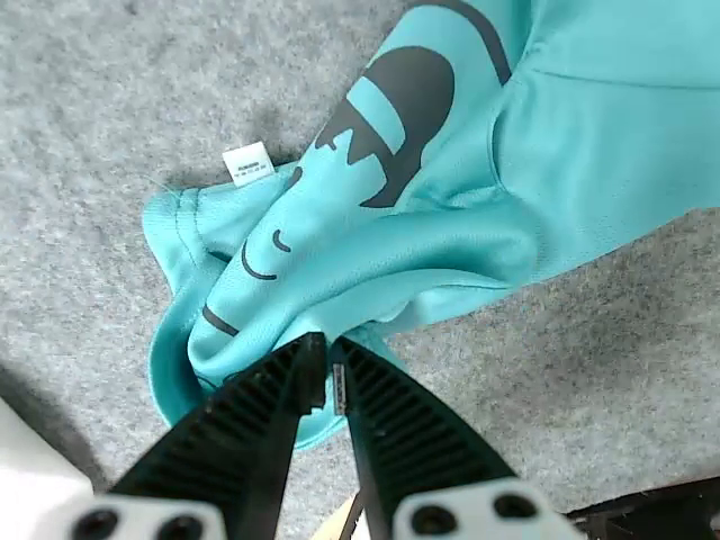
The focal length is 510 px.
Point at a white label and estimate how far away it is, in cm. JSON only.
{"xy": [249, 163], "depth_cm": 18.4}
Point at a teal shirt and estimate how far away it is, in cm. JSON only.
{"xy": [511, 140], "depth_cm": 16.7}
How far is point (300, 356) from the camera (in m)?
0.123
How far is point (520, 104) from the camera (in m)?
0.163
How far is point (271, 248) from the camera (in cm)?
17.1
